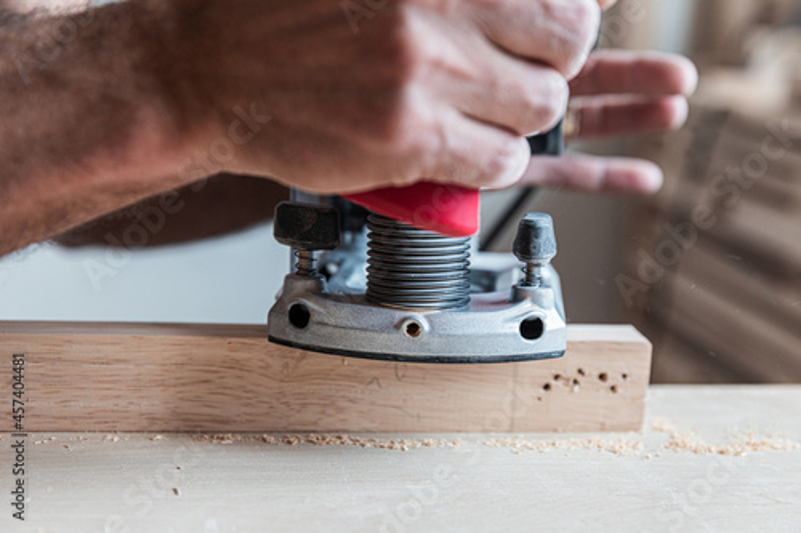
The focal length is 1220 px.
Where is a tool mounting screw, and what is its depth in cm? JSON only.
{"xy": [535, 245], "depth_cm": 65.2}
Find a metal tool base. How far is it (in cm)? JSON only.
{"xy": [422, 327], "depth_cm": 63.7}
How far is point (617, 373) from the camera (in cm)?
71.5
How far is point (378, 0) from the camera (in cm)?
54.2
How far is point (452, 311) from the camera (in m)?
0.65
